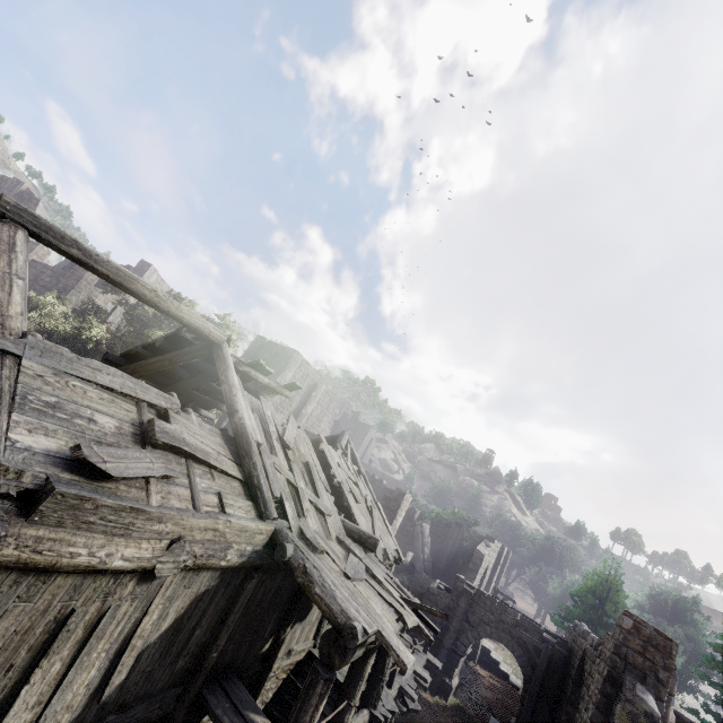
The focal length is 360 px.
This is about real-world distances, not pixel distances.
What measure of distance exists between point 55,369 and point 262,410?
5630mm

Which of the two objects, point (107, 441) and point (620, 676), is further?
point (620, 676)

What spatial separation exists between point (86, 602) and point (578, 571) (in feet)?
218

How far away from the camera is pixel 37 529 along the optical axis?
380 cm

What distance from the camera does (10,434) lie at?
394 centimetres

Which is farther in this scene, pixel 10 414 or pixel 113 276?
pixel 113 276

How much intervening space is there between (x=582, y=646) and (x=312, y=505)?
1408 cm

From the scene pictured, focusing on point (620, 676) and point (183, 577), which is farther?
point (620, 676)

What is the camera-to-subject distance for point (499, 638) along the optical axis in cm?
1767

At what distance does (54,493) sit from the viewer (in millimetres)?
3867

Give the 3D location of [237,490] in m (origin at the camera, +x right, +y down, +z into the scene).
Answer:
(-2.48, 2.59, 7.25)

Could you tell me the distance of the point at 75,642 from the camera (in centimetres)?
448

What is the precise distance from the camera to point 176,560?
534 cm

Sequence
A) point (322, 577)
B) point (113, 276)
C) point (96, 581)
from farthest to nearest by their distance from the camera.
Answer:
point (113, 276) → point (322, 577) → point (96, 581)

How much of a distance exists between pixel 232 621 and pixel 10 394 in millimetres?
5491

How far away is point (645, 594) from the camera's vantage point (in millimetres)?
45781

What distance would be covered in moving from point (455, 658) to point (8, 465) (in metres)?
21.6

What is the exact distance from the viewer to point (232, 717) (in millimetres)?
6457

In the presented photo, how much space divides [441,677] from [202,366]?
18.7 m

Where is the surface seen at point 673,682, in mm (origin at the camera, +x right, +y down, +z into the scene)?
(8506, 8752, 9844)

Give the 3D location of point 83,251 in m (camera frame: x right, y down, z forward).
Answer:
(-5.44, -2.15, 7.06)

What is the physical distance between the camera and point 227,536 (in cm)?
628

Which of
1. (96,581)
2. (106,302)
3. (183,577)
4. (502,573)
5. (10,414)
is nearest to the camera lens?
(10,414)
